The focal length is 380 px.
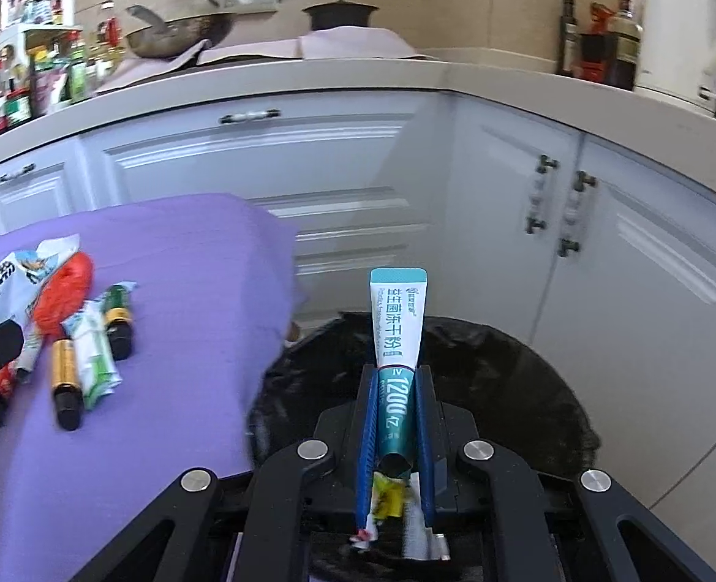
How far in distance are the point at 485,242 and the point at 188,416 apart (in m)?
0.62

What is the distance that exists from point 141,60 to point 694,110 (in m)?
1.15

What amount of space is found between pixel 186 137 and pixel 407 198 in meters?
0.50

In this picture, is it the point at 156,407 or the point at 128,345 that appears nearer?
the point at 156,407

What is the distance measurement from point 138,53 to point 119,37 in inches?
4.14

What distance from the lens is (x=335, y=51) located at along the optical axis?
26.23 inches

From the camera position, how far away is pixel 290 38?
1.02 metres

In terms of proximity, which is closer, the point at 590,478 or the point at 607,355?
the point at 590,478

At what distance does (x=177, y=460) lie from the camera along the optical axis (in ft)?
0.54

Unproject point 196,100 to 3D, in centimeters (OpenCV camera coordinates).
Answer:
(-31.8, -35.8, 60.9)

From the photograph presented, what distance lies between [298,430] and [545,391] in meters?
0.23

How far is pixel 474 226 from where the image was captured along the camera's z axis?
28.55 inches

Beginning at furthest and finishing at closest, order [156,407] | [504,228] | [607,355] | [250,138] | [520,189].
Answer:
1. [250,138]
2. [504,228]
3. [520,189]
4. [607,355]
5. [156,407]

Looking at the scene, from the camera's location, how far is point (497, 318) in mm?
680

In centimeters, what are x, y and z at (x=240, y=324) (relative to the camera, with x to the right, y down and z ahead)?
(-8.5, 2.4, 26.4)

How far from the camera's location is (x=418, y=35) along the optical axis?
1.08 meters

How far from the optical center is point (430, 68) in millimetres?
654

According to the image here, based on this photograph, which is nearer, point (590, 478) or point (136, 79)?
point (590, 478)

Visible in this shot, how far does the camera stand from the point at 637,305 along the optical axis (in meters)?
0.34

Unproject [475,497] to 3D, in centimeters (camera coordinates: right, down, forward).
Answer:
(2.3, 4.2, 6.6)

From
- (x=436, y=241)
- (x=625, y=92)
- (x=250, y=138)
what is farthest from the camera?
(x=436, y=241)

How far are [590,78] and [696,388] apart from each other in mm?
811

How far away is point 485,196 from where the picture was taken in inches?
26.12
